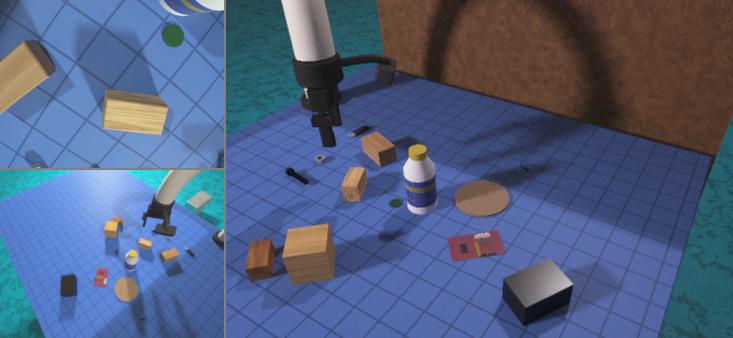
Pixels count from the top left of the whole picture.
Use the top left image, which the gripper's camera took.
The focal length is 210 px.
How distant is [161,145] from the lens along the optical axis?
239mm

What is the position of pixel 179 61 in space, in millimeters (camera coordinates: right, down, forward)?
(71, -25, 217)

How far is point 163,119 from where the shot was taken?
192mm

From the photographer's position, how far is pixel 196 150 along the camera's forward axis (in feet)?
0.801

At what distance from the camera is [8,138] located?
8.92 inches

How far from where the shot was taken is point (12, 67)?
0.566 feet

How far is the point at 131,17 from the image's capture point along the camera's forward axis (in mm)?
204

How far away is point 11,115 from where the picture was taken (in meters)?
0.220

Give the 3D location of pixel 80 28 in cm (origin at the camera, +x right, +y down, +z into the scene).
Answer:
(-3.0, -5.6, 20.4)

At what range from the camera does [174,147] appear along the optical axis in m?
0.241

